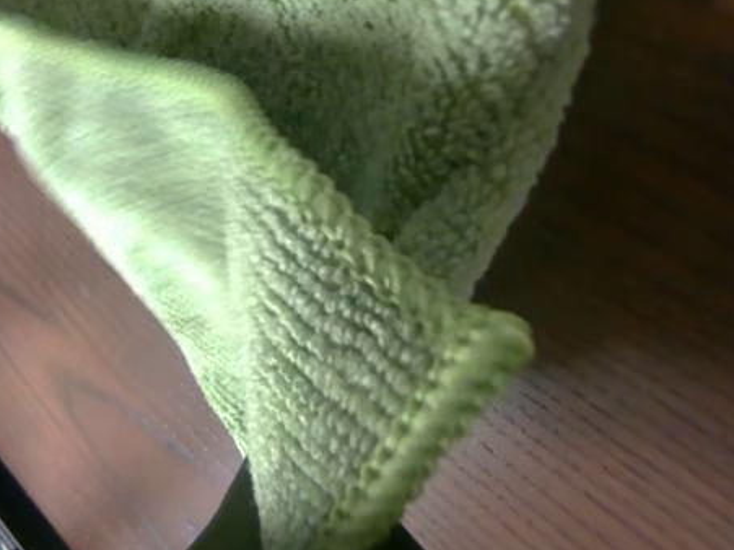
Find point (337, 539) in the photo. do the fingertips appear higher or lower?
Higher
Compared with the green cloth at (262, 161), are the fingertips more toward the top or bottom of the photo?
Bottom
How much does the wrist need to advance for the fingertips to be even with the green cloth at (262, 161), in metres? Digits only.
0.011
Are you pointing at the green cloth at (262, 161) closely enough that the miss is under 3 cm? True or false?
False
